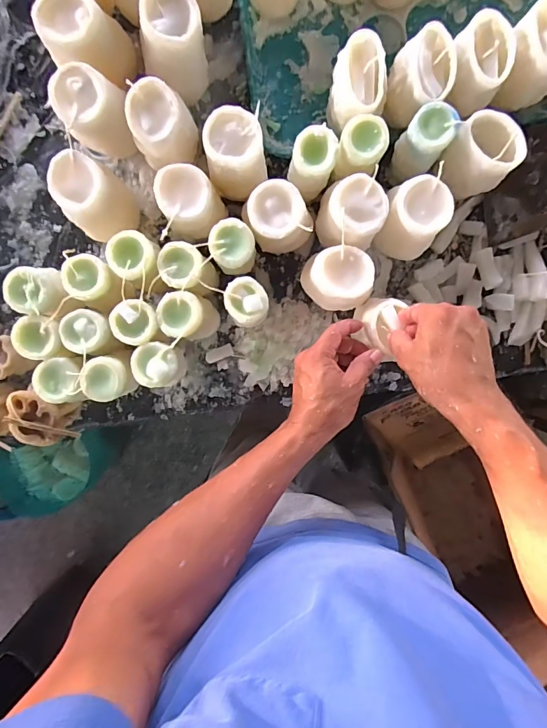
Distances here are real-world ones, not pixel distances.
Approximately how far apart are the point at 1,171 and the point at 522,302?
0.706 meters

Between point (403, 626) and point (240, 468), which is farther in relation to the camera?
point (240, 468)

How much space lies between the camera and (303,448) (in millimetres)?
417

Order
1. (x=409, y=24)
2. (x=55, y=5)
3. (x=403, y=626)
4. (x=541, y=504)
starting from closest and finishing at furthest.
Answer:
(x=403, y=626) < (x=541, y=504) < (x=55, y=5) < (x=409, y=24)

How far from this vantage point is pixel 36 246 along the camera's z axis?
55.1 centimetres

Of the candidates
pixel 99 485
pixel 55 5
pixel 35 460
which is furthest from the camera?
pixel 99 485

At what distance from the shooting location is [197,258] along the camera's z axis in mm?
456

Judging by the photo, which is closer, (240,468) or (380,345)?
(240,468)

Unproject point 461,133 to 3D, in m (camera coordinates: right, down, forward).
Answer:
(0.206, -0.253, 0.454)

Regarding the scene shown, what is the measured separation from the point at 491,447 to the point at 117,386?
374 mm

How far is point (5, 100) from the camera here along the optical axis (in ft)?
1.739

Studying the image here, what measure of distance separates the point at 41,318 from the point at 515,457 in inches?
19.11

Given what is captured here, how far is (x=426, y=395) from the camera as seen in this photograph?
15.18 inches

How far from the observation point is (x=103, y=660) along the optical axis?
26.1 centimetres

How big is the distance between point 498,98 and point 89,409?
0.650 m

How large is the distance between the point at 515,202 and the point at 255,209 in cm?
33.8

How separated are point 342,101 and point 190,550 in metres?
0.485

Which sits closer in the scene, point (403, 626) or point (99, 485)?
point (403, 626)

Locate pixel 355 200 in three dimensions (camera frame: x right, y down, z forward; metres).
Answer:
(0.089, -0.178, 0.448)

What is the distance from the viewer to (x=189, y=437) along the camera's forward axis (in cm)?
125.6

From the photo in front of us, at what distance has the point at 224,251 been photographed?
0.458m

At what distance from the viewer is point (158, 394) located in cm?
56.4

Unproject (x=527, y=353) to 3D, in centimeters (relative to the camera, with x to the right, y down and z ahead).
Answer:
(35.0, -1.4, 57.2)
